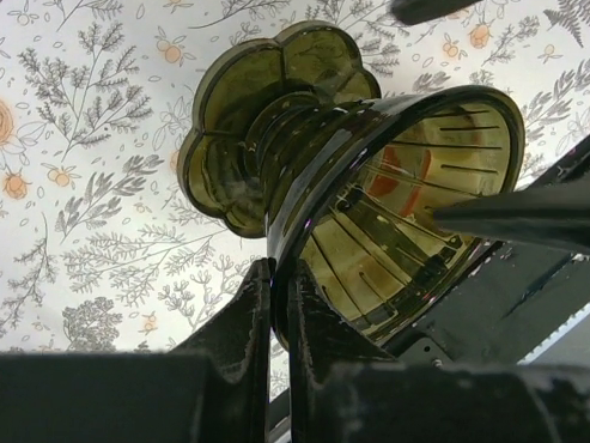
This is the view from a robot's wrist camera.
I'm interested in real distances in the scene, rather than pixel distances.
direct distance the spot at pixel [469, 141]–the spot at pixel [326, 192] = 7.7 centimetres
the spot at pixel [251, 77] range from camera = 16.9 centimetres
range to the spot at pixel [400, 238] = 19.5 centimetres
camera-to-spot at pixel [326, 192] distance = 11.5 centimetres
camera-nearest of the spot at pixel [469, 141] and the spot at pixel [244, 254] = the spot at pixel [469, 141]
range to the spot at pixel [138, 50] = 36.3 centimetres
